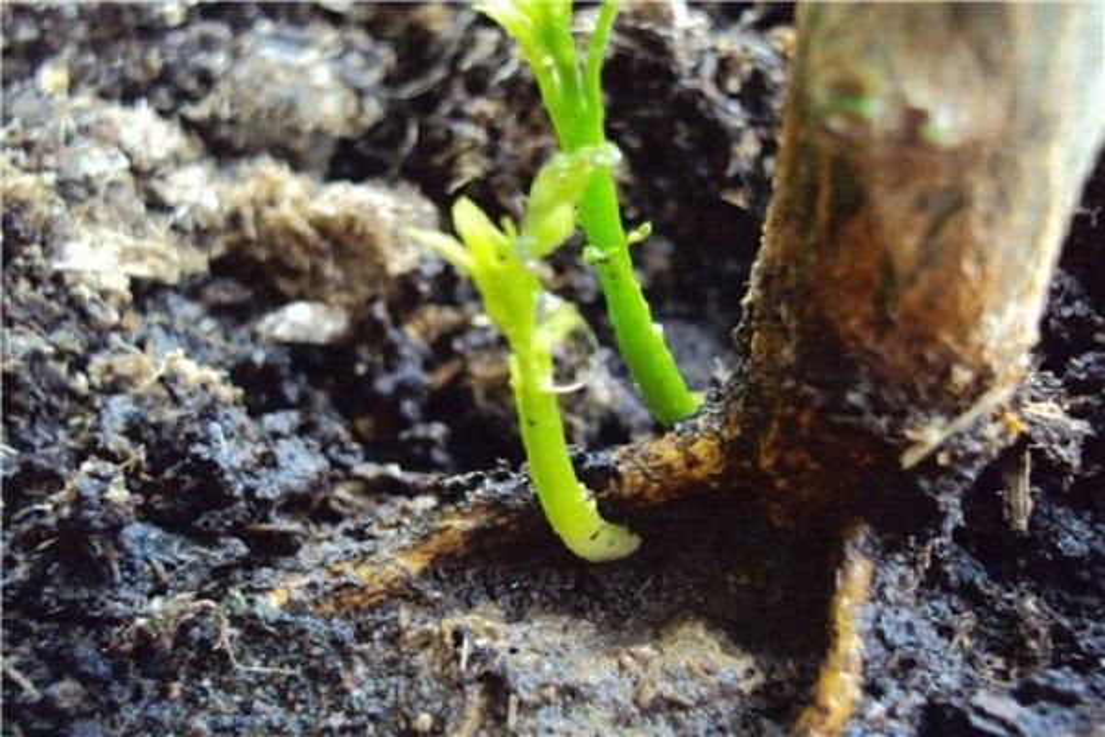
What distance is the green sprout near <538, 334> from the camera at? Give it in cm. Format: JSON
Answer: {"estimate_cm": 16.0}
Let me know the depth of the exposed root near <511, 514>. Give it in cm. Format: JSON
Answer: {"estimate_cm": 18.5}
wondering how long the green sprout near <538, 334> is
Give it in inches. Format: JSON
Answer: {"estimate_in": 1.3}
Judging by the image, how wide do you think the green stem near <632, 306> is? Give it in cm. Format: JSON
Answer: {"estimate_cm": 0.4}
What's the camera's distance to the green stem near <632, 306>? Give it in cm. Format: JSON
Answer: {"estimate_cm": 18.7}
